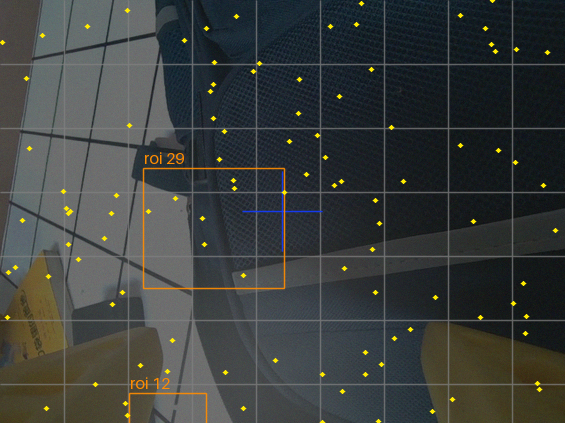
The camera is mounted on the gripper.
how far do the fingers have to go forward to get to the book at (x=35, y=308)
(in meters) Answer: 0.223 metres
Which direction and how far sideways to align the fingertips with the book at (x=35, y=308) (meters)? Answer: 0.272 metres left
